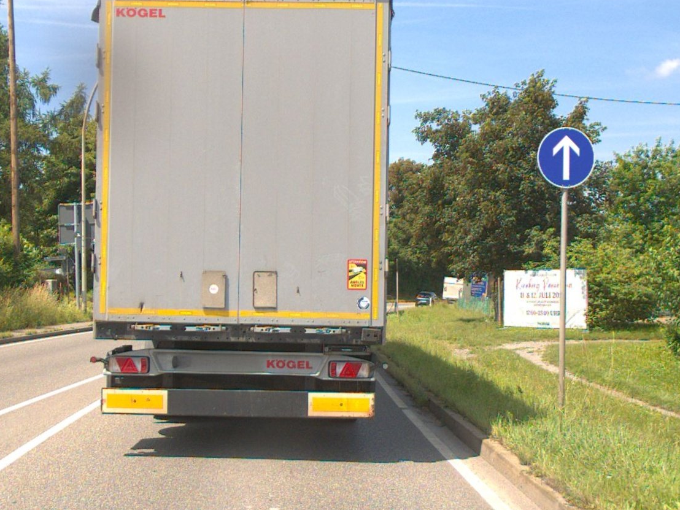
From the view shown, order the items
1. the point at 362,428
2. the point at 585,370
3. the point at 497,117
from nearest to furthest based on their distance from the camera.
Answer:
1. the point at 362,428
2. the point at 585,370
3. the point at 497,117

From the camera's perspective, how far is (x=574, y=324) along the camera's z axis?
101ft

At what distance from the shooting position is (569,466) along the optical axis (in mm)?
7326

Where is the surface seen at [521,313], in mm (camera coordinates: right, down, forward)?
(5917, 1834, 32730)

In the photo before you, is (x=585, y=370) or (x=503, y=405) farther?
(x=585, y=370)

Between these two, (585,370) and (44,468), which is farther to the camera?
(585,370)

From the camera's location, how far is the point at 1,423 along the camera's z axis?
10.4 meters

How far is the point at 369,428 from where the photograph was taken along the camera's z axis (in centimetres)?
1074

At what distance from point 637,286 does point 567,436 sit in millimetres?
22644

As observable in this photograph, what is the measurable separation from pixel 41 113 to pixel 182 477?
3634cm

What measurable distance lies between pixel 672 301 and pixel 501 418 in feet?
43.9

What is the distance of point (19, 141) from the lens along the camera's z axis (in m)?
38.2

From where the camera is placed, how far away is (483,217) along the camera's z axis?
35.7 metres

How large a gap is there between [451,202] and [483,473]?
119 feet

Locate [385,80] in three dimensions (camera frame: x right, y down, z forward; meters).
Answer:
(0.39, -1.42, 8.56)

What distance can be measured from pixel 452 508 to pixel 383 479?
1058mm

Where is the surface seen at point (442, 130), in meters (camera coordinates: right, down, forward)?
(4.52, -5.24, 44.33)

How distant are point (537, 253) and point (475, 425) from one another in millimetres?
25976

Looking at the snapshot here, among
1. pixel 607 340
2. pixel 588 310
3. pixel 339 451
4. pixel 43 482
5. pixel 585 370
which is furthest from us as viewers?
pixel 588 310

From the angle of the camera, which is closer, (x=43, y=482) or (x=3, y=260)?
(x=43, y=482)

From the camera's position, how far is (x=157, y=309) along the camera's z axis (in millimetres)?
8490

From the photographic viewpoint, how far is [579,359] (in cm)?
2124

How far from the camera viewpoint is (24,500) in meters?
6.76
